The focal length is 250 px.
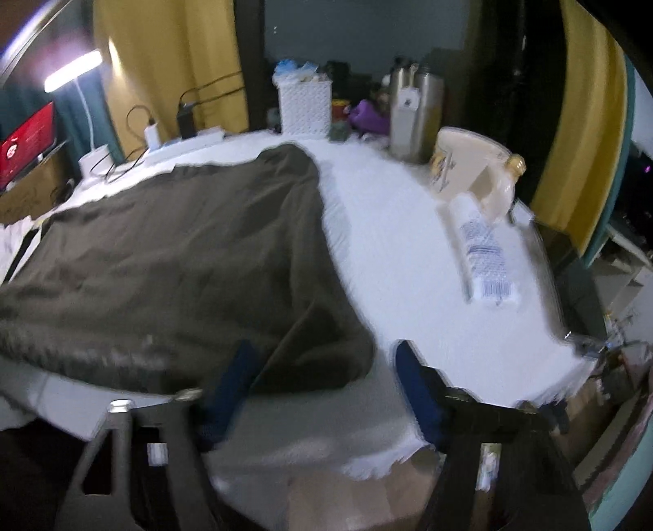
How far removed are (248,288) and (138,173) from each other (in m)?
0.453

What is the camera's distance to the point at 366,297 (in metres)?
0.180

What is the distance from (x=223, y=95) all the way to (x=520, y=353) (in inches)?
24.83

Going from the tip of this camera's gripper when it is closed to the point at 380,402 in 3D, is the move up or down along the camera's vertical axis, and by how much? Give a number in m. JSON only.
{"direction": "down", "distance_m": 0.034}

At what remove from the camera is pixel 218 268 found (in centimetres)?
19.1

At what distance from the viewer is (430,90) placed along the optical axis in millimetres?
243

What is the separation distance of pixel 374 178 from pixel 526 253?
21.2cm

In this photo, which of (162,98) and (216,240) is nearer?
(216,240)

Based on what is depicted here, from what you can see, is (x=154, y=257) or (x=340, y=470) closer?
(x=340, y=470)

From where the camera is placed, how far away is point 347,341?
0.147m

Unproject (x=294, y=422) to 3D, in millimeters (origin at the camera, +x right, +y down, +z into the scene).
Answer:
(-17, 80, 124)

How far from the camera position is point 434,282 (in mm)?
186

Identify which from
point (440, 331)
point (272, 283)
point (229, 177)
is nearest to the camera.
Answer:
point (440, 331)

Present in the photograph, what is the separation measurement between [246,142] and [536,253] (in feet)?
1.710

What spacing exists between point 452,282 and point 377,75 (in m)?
0.682

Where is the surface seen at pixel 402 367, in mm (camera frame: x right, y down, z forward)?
(34, 38, 101)

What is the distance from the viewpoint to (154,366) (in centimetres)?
13.3

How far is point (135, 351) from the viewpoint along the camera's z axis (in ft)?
0.449

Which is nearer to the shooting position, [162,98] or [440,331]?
[440,331]

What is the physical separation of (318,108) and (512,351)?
0.469 metres

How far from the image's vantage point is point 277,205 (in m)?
0.245

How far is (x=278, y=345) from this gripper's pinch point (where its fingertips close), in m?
0.032

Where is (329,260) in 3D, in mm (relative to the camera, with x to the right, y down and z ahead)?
(4, -15, 197)

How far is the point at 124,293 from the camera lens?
0.174 meters

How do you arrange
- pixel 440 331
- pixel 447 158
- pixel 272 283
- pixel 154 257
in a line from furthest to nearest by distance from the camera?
pixel 447 158
pixel 154 257
pixel 272 283
pixel 440 331

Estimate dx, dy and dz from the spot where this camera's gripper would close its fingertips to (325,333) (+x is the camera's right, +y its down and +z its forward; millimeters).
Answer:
(0, -4, 20)

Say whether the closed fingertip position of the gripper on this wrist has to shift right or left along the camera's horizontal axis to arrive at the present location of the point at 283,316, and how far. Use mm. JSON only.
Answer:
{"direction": "left", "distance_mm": 27}
